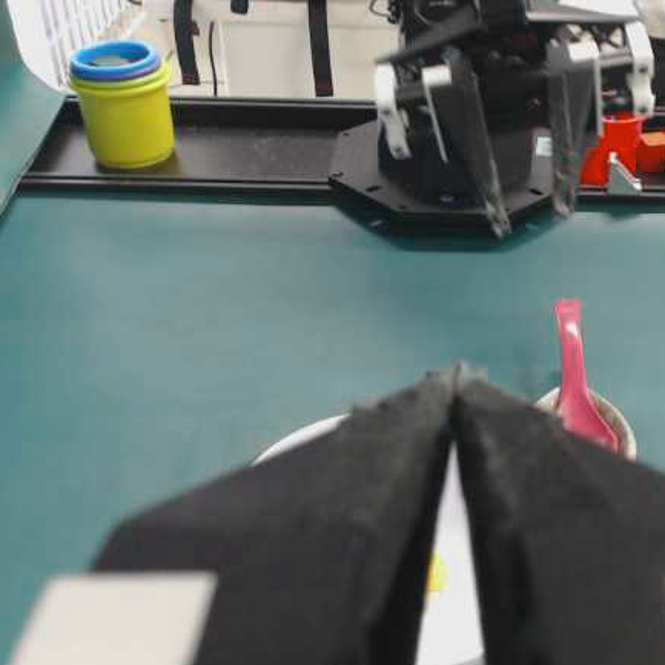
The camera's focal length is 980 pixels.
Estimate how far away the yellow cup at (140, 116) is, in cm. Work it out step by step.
Physical size ≈ 6.8 cm
Edge pixels: (84, 125), (171, 112)
Size in pixels = √((171 − 84)² + (125 − 112)²) = 88 px
Depth = focal length × physical size / size in pixels = 980 × 6.8 / 88 = 75.7 cm
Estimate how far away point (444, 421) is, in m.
0.11
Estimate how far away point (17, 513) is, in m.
0.48
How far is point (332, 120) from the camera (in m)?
0.89
